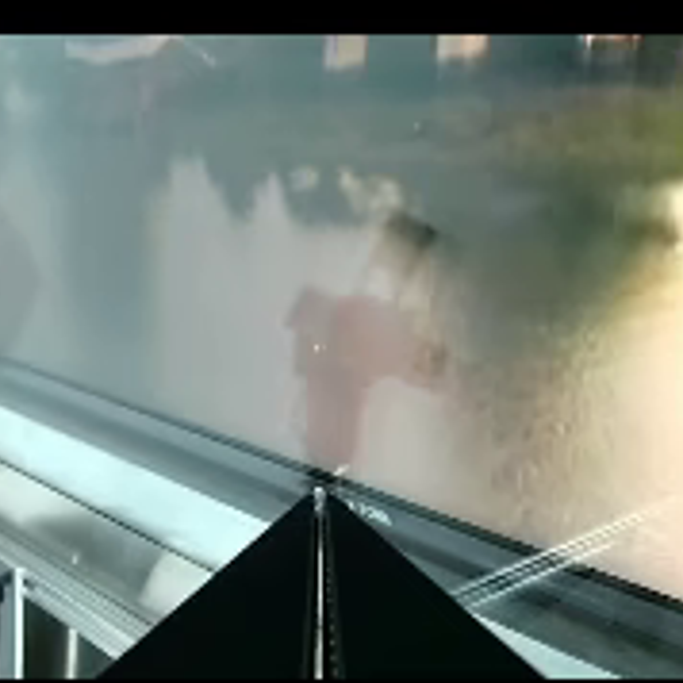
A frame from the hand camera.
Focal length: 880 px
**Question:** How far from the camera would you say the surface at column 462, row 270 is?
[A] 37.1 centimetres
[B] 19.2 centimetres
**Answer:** [A] 37.1 centimetres

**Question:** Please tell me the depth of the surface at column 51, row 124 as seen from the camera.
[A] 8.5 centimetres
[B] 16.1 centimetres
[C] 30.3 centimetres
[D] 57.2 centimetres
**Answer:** [D] 57.2 centimetres

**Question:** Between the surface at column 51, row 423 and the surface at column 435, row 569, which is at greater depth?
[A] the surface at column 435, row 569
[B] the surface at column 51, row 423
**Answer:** [B] the surface at column 51, row 423

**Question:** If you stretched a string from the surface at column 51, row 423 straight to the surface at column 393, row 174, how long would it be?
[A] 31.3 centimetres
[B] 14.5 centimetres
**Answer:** [A] 31.3 centimetres

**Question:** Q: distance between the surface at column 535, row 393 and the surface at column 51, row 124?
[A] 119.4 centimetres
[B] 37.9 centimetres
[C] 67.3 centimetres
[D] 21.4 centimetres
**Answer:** [B] 37.9 centimetres

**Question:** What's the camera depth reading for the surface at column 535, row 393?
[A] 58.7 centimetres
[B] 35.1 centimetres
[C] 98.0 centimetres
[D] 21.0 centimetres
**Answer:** [B] 35.1 centimetres

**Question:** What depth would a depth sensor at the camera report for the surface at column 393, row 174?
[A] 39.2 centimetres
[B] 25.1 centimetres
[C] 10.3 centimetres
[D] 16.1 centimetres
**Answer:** [A] 39.2 centimetres

